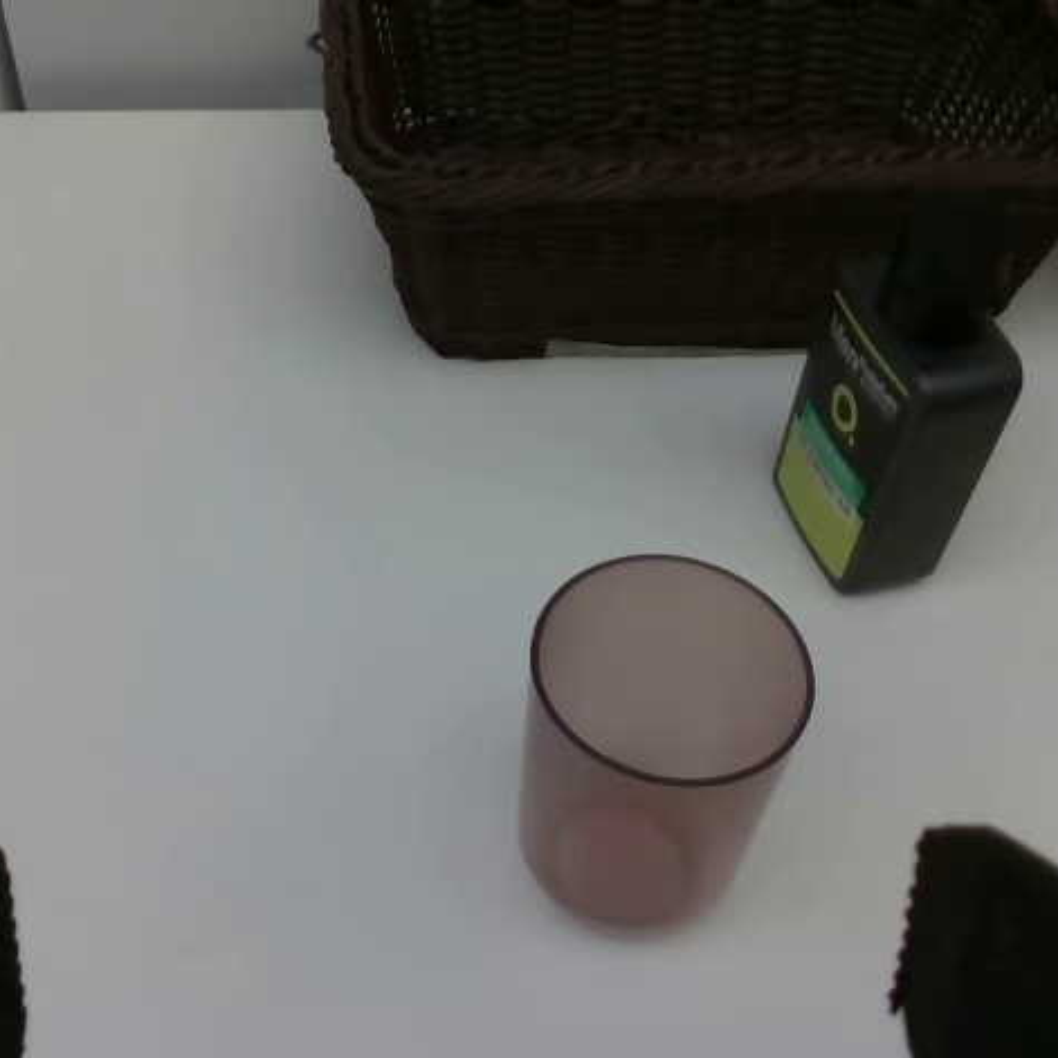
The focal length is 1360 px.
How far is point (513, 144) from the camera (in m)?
0.619
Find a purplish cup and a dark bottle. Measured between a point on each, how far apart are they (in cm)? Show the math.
Purplish cup: pixel (670, 737), depth ≈ 39.5 cm
Dark bottle: pixel (892, 439), depth ≈ 40.7 cm
Difference across the image ≈ 11.1 cm
Depth difference = 40.7 - 39.5 = 1.2 cm
Distance = √(difference across the image² + depth difference²) = √(11.1² + 1.2²) = 11.2 cm
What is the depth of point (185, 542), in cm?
47.1
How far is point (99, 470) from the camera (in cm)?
49.3
